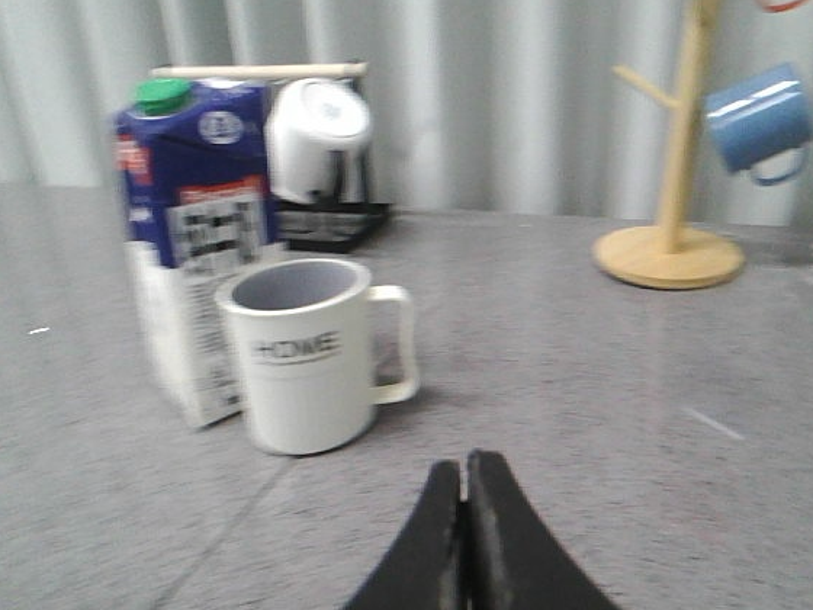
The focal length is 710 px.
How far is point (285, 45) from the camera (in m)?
0.862
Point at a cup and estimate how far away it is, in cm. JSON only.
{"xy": [296, 320], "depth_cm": 38.6}
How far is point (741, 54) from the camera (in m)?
0.704
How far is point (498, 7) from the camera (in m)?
0.767
